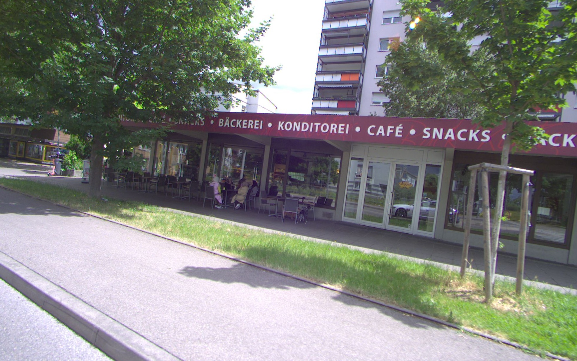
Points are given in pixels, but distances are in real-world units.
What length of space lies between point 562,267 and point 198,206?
1206cm

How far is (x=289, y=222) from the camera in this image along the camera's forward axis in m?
11.4

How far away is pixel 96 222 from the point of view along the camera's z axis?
687 centimetres

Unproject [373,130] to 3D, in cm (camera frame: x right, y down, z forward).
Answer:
(250, -140, 920)

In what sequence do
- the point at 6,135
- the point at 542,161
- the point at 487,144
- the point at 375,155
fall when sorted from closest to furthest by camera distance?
the point at 487,144 → the point at 542,161 → the point at 375,155 → the point at 6,135

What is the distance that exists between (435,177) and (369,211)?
13.9 ft

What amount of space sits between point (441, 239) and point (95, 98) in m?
11.1

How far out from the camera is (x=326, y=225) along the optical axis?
11.4 m

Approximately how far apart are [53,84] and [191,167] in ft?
45.3

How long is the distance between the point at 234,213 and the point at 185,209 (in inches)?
72.3

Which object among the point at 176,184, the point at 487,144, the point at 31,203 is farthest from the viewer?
the point at 176,184

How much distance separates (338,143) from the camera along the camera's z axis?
11.0 meters

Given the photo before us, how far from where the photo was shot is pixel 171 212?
1016cm

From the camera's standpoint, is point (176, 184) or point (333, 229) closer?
point (333, 229)

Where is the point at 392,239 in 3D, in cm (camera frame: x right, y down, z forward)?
(332, 181, 996)

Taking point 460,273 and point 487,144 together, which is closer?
point 460,273

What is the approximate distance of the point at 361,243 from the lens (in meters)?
9.03

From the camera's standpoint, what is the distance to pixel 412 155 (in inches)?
447

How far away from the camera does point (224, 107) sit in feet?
38.7

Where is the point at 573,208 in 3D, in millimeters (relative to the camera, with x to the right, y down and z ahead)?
(8467, 788, 9306)

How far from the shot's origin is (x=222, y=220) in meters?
10.3

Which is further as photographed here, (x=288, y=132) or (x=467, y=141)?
(x=288, y=132)

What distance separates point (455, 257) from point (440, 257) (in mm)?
529
